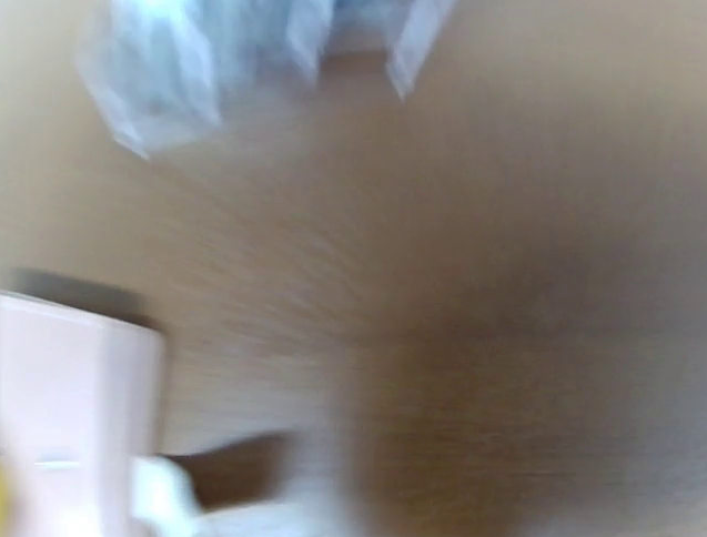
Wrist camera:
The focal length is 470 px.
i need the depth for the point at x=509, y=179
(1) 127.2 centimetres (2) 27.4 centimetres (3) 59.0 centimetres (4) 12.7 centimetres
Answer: 4
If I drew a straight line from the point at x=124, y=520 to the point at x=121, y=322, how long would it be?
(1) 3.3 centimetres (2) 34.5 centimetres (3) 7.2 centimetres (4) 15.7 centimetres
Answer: 3
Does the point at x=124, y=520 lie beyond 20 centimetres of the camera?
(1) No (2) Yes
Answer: 1
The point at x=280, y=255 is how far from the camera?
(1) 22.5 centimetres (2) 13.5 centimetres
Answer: 2
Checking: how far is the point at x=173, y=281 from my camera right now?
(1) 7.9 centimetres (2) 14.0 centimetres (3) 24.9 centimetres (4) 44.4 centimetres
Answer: 2
